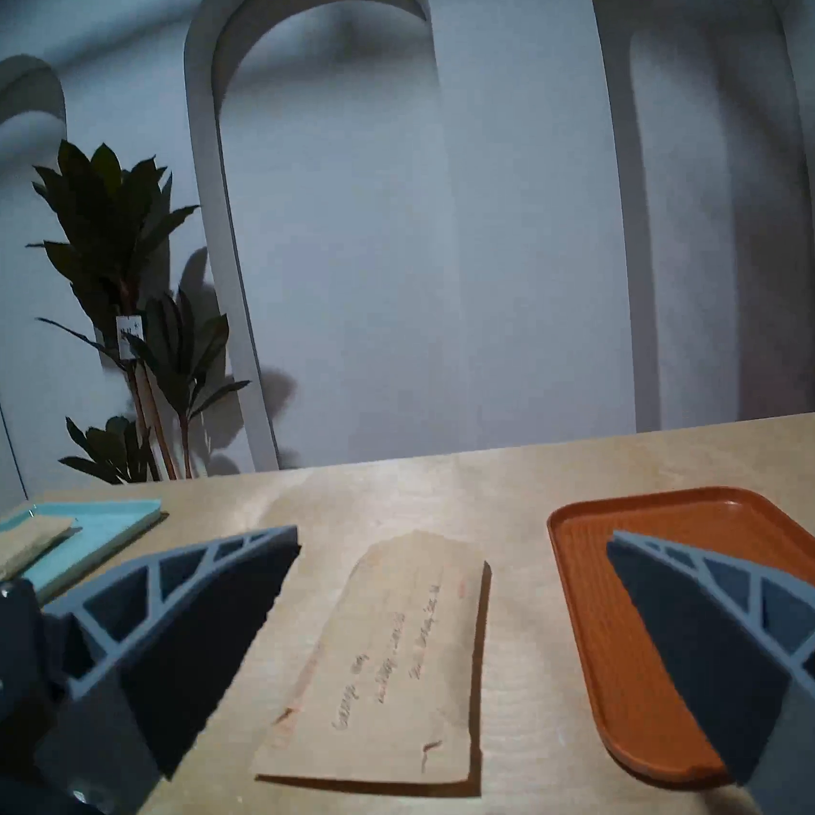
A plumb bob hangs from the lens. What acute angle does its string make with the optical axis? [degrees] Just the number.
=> 77
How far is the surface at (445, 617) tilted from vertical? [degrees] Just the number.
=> 76
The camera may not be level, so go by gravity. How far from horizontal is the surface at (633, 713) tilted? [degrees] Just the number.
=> 1
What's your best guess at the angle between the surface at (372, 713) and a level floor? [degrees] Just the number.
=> 13
